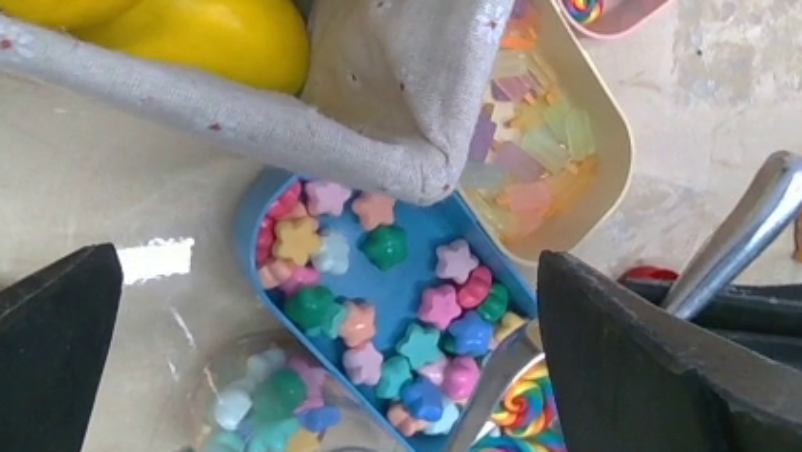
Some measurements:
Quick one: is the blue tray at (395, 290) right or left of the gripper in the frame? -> Right.
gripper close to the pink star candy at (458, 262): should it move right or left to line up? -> Right.
